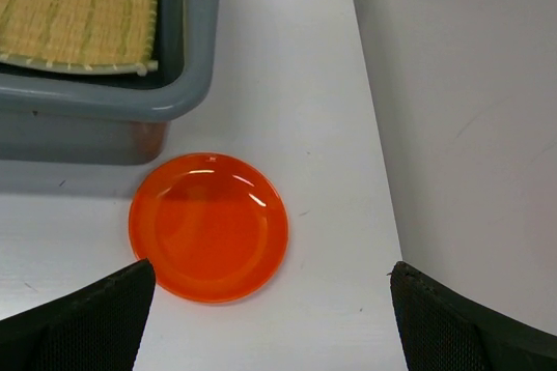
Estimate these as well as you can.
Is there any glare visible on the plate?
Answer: Yes, bright streaks of reflected light show near its upper edge.
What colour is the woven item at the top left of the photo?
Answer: It is a yellowish tan.
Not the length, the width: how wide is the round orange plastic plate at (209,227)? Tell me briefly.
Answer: The real width of the round orange plastic plate at (209,227) is roughly 15.3 cm.
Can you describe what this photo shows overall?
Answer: A glossy round plate sits on a pale flat surface, viewed from above. At the upper left is part of a plastic bin with a woven item inside it. Two dark gripper fingers reach in from the lower corners.
